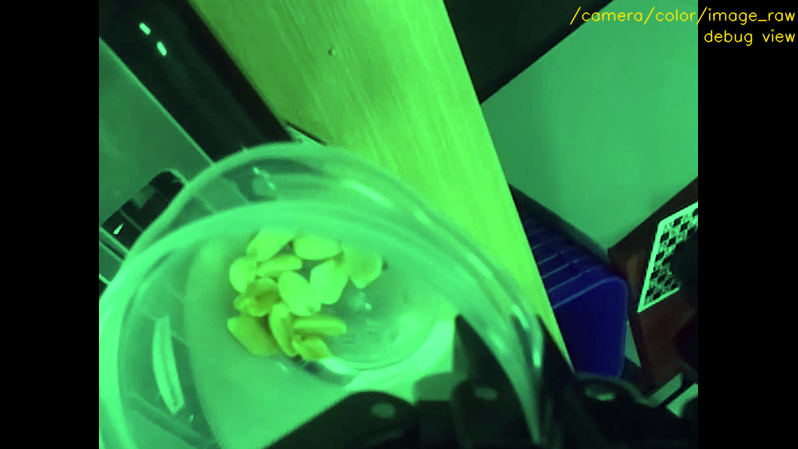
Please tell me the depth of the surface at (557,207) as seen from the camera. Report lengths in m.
About 1.38 metres.

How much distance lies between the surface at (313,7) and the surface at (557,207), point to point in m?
Looks like 0.97 metres.

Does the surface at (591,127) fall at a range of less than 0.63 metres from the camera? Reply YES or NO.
NO

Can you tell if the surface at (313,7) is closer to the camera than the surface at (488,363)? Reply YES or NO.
NO

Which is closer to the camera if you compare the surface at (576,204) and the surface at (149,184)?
The surface at (149,184), by the look of it.

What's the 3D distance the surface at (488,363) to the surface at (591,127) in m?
My estimate is 1.41 metres.

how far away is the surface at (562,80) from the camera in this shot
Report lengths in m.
About 1.62 metres from the camera.

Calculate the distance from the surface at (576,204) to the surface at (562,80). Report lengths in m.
About 0.37 metres, straight-line.

